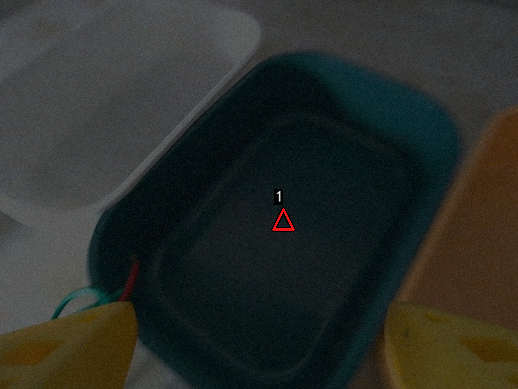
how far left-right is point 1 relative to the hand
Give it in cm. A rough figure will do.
2 to the right

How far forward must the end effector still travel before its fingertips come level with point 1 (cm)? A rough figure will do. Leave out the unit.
15

